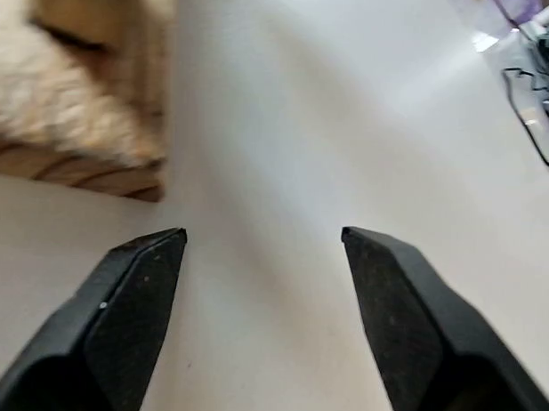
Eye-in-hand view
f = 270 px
<question>How far from the camera would you say the point at <257, 366> is (cm)? A rough figure will do. Say it as you would aloud.</question>
<answer>Nine centimetres.</answer>
<question>Depth estimate for the point at <164, 215>, please. In cm, please. A rough figure will do. Say it as you would aloud.</question>
<answer>Ten centimetres.</answer>
<question>What's the distance from my viewpoint to the point at <133, 266> (cm)? A rough figure will do. Say it as you would aloud.</question>
<answer>Six centimetres.</answer>
<question>Does the point at <136, 256> lie beyond 5.2 centimetres of the camera? True or false?</question>
<answer>True.</answer>
<question>distance from the point at <404, 289> to the point at <257, 366> (cm)? A rough figure will do. Say it as you would aloud.</question>
<answer>Six centimetres.</answer>
